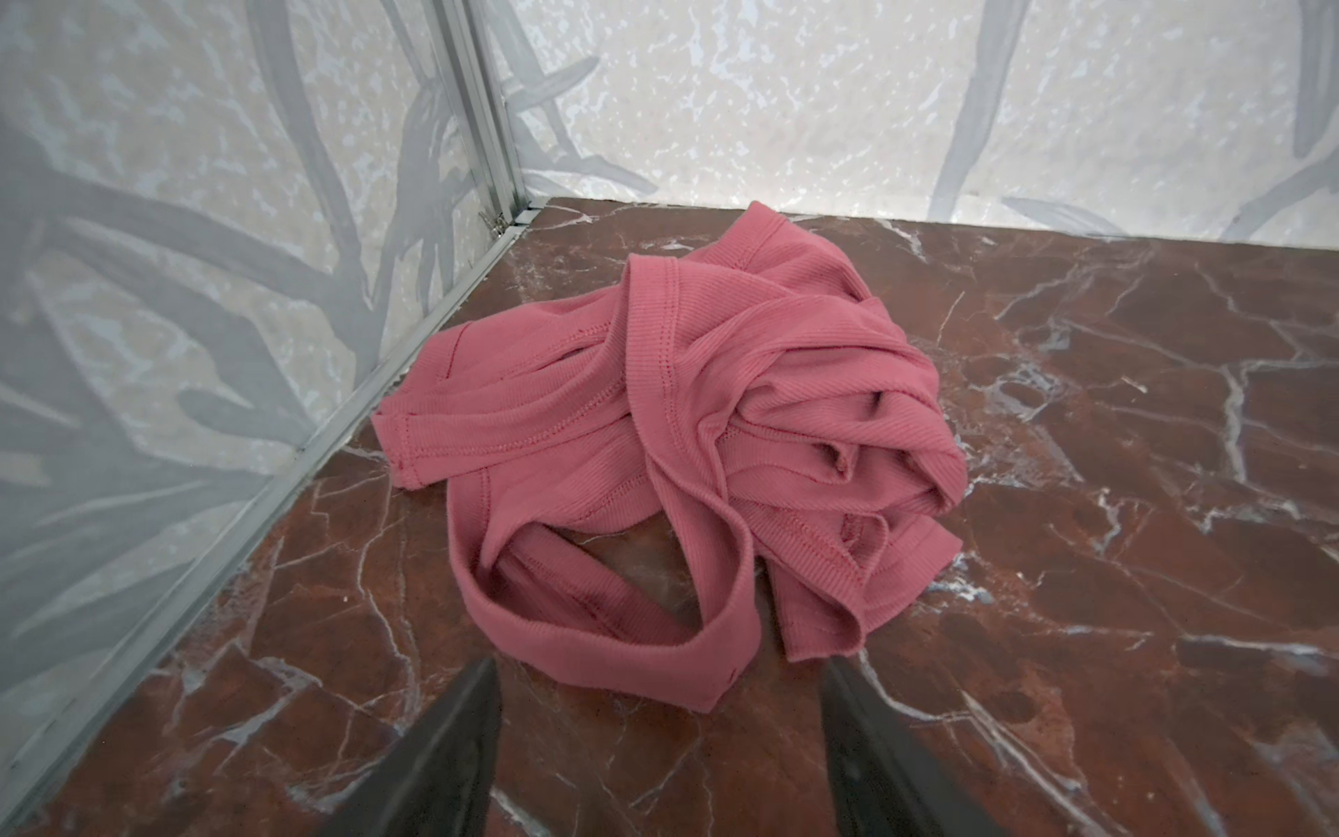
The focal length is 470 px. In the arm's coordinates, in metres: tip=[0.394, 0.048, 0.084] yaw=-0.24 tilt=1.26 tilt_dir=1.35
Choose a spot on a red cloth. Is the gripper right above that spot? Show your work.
Red cloth: at (722, 390)
Going straight down, the gripper lands at: (675, 773)
Error right in the picture ≈ 0.023 m
Error up in the picture ≈ 0.107 m
Picture right, in the arm's axes = (cos(yaw), sin(yaw)) = (cos(-0.24), sin(-0.24)) = (0.971, -0.238)
Picture up, in the arm's axes = (-sin(yaw), cos(yaw)) = (0.238, 0.971)
Move = error right × picture right + error up × picture up = 0.023 × (0.971, -0.238) + 0.107 × (0.238, 0.971) = (0.048, 0.098) m
New position = tip + move = (0.394, 0.048) + (0.048, 0.098) = (0.442, 0.146) m
Distance to move = √(0.048² + 0.098²) = 0.109 m
Lined up (within 0.02 m)? 0.109 ≥ 0.02, so no
